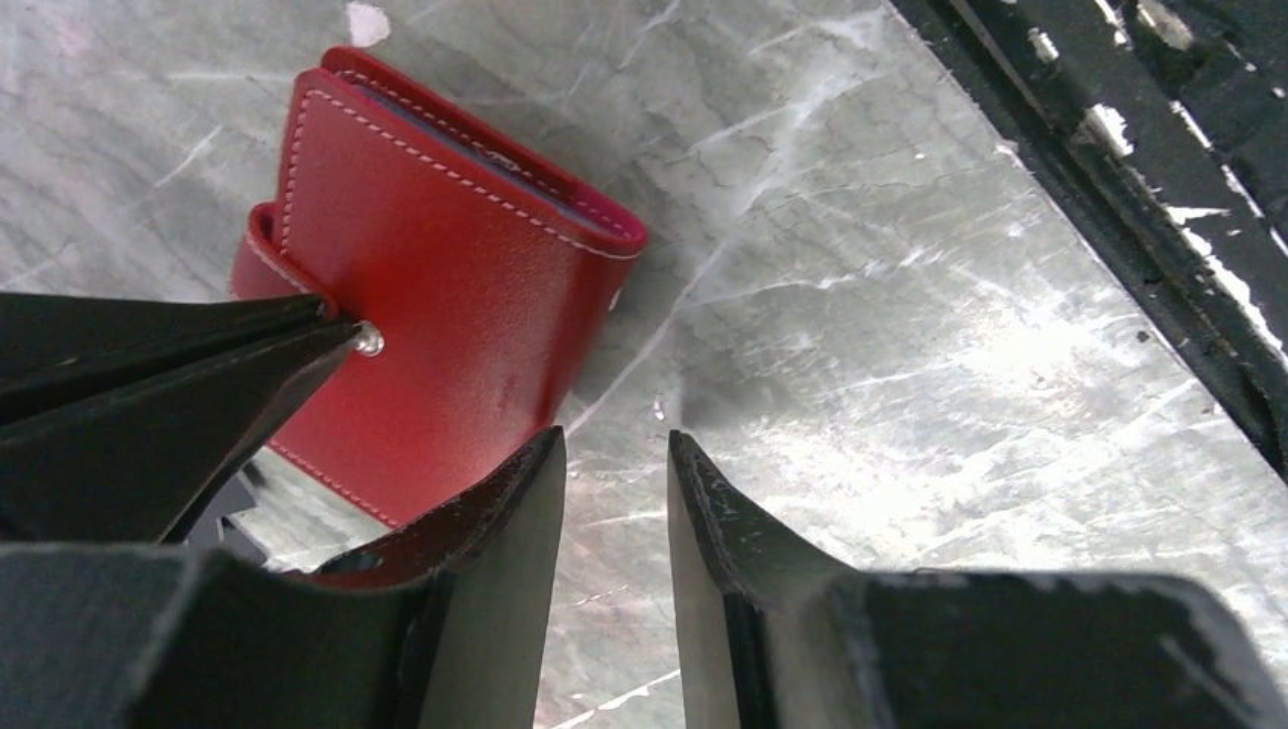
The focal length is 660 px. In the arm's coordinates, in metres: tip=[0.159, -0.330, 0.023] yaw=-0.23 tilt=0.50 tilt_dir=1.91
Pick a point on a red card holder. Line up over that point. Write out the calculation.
Red card holder: pixel (453, 242)
Spot straight below the gripper: (633, 416)
Gap right in the picture ≈ -0.031 m
Gap up in the picture ≈ 0.046 m
Picture right, in the arm's axes = (cos(yaw), sin(yaw)) = (cos(-0.23), sin(-0.23)) = (0.974, -0.228)
Picture up, in the arm's axes = (-sin(yaw), cos(yaw)) = (0.228, 0.974)
Move = gap right × picture right + gap up × picture up = -0.031 × (0.974, -0.228) + 0.046 × (0.228, 0.974) = (-0.020, 0.052) m
Goal = tip + move = (0.159, -0.330) + (-0.020, 0.052) = (0.139, -0.278) m
Length of the move = √((-0.020)² + 0.052²) = 0.056 m
Lined up before moving (within 0.02 m)? 0.056 ≥ 0.02, so no
